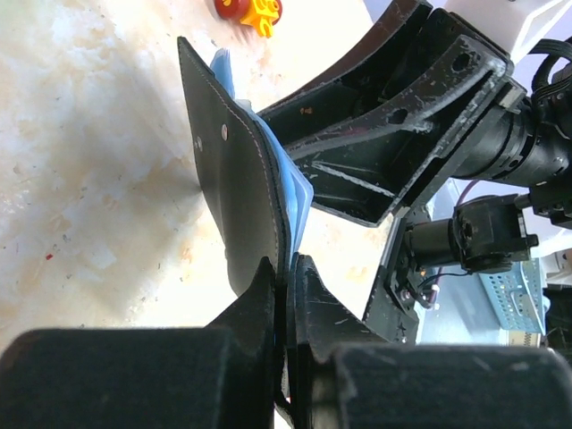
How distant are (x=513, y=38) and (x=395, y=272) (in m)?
0.34

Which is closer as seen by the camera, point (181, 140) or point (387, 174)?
point (387, 174)

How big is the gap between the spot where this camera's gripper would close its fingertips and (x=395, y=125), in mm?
80

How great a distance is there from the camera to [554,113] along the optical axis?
0.21 m

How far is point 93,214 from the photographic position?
20.9 centimetres

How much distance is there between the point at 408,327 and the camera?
0.49m

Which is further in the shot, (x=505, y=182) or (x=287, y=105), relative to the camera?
(x=505, y=182)

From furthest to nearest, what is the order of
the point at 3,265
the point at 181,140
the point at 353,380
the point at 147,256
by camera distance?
the point at 181,140 → the point at 147,256 → the point at 3,265 → the point at 353,380

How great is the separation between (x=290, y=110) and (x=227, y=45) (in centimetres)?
15.1

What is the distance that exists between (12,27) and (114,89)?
5.6 cm

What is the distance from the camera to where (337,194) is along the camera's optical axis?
0.692 ft

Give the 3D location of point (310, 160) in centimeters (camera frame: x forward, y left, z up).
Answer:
(19.1, -1.2, 2.7)

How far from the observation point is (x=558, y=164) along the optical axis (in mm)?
237

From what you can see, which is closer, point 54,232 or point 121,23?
point 54,232

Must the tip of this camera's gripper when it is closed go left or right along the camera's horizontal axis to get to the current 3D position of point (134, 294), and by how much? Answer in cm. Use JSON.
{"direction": "left", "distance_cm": 8.7}

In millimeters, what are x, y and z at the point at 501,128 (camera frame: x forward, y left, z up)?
(204, -115, 46)

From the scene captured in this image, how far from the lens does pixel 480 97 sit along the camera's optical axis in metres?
0.17

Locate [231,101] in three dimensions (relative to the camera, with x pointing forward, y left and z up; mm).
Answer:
(150, 21, 44)

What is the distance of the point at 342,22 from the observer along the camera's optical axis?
0.51m

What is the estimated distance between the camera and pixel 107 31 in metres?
0.23

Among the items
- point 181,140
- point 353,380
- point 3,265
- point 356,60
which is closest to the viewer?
point 353,380

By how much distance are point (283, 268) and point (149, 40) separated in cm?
21.4

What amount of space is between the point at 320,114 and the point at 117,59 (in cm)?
13.2

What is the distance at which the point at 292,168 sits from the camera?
13.3 cm

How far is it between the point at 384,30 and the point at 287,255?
5.58 inches

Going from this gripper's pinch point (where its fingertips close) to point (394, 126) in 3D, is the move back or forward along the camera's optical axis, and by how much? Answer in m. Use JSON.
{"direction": "forward", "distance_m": 0.024}

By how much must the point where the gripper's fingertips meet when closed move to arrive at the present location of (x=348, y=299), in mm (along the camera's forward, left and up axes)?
(249, -63, -69)
